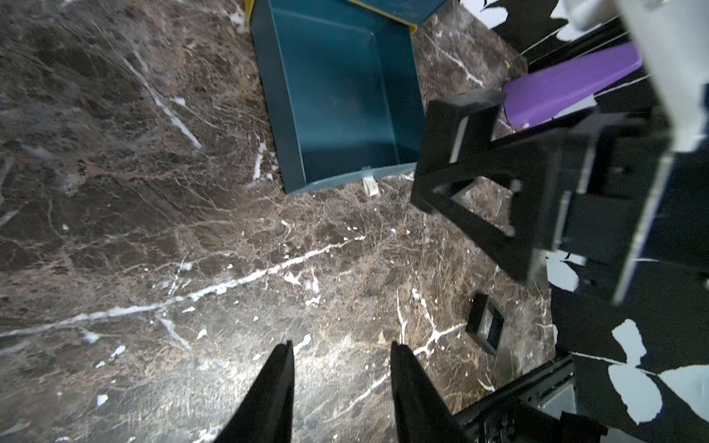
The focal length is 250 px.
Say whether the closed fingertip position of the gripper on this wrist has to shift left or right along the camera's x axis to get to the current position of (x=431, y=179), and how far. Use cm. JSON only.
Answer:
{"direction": "right", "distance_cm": 5.2}

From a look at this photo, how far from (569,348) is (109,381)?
0.883 meters

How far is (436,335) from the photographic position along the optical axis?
37.3 centimetres

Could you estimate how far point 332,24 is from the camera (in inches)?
12.67

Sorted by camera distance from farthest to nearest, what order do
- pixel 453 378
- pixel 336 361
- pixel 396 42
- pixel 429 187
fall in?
pixel 453 378 > pixel 396 42 > pixel 336 361 > pixel 429 187

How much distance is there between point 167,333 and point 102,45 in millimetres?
226

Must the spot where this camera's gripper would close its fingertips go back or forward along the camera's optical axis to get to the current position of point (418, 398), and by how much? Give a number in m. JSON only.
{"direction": "back", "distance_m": 0.027}

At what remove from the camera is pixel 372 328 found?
0.313 metres

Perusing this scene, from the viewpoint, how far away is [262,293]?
0.810 feet

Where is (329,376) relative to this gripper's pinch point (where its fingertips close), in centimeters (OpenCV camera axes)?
(-2.0, 11.7, 18.0)

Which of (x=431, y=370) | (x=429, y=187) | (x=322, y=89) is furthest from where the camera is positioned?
(x=431, y=370)

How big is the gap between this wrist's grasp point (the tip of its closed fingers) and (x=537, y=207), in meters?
0.104

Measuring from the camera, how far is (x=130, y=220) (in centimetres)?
19.9

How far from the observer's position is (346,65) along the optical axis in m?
0.330

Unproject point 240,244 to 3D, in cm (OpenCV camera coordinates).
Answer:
(-10.4, 2.7, 24.1)

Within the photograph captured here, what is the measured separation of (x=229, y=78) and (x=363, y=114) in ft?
0.539

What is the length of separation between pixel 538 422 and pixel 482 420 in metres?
0.099

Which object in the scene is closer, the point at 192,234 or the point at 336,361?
the point at 192,234

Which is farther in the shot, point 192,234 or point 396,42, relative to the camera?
point 396,42

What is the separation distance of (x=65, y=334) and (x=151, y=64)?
20.9cm

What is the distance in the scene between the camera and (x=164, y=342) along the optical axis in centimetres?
20.3

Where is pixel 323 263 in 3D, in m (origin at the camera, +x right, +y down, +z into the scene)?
(-0.028, 0.052, 0.285)

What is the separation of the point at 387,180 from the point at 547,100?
0.430m

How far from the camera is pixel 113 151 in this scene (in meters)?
0.198

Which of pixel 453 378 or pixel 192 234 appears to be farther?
pixel 453 378

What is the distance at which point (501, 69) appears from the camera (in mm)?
589

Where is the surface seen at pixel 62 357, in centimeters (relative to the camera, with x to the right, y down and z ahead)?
(-19.8, 9.3, 17.2)
